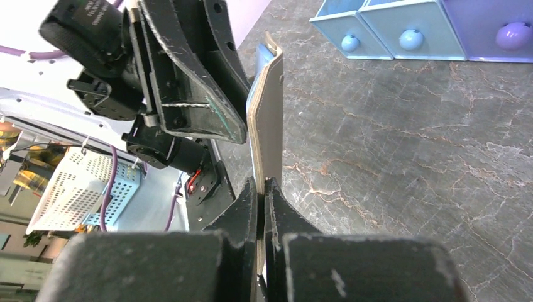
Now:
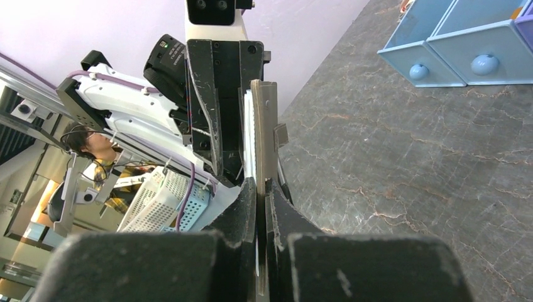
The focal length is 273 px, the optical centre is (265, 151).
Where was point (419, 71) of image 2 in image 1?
[351, 43]
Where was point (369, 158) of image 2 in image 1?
[304, 133]
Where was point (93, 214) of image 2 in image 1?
[2, 202]
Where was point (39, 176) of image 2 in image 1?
out of view
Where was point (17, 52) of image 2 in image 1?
out of view
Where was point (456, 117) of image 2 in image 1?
[384, 91]
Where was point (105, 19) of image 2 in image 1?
out of view
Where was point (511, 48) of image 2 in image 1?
[436, 25]
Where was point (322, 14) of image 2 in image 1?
out of view
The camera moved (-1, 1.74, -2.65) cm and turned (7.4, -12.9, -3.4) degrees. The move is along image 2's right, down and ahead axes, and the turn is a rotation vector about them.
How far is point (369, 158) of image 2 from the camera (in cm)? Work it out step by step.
Match in image 1: (304, 133)
Lens distortion: small
With the camera's turn undone = (304, 133) rotated by (-7.4, 12.9, 3.4) degrees = (370, 173)
Shift in y = 173 - 158 = 15 px
Pixels from centre = 173 - 151 = 22 px
Depth = (focal length * move down - pixels from centre * move ahead) / shift = (273 * 1.74 - 22 * (-2.65)) / 15 = (475.02 - (-58.3)) / 15 = 533.32 / 15 = 35.6 cm
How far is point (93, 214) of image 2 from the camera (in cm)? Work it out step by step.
Match in image 1: (2, 202)
Lens distortion: small
With the camera's turn undone = (2, 202) rotated by (-7.4, 12.9, 3.4) degrees = (93, 216)
Shift in y = 216 - 214 = 2 px, too small to triangulate
Estimated depth ≈ 386.3 cm
